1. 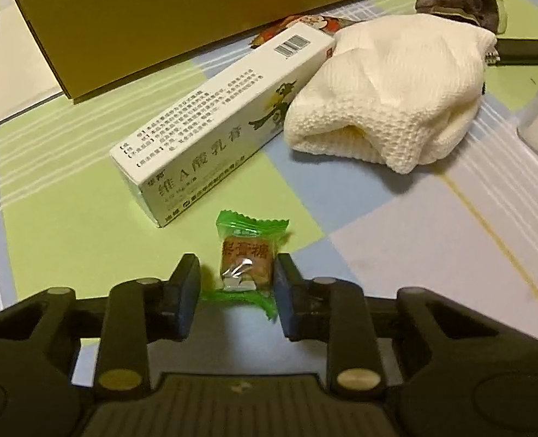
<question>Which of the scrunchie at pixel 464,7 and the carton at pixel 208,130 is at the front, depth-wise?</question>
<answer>the carton</answer>
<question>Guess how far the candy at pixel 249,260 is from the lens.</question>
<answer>approximately 0.156 m</answer>
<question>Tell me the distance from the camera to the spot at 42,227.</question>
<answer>approximately 0.194 m</answer>
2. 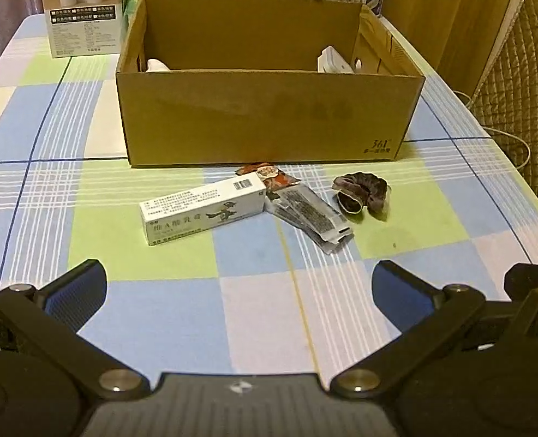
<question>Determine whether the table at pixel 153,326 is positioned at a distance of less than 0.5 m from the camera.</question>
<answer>yes</answer>
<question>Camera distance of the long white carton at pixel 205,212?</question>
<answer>approximately 0.399 m</answer>
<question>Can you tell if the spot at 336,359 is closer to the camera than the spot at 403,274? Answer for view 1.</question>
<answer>yes</answer>
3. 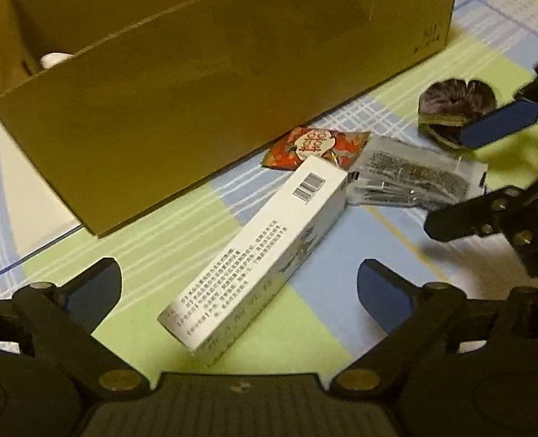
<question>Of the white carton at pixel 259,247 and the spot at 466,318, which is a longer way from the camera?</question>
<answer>the white carton at pixel 259,247</answer>
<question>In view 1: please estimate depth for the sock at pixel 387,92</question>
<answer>approximately 0.164 m</answer>
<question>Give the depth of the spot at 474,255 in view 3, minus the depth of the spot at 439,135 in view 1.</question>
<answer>0.057 m</answer>
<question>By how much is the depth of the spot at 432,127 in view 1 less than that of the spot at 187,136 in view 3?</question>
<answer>0.070 m</answer>
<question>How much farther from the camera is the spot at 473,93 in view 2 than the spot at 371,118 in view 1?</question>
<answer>0.988 m</answer>
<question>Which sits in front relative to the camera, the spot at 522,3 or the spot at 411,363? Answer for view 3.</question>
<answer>the spot at 411,363</answer>
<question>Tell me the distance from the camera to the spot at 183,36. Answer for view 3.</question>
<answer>approximately 0.181 m</answer>
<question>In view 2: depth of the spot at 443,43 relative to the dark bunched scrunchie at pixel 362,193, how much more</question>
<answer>approximately 0.554 m</answer>
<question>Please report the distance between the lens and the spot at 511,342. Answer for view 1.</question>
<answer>approximately 0.069 m</answer>
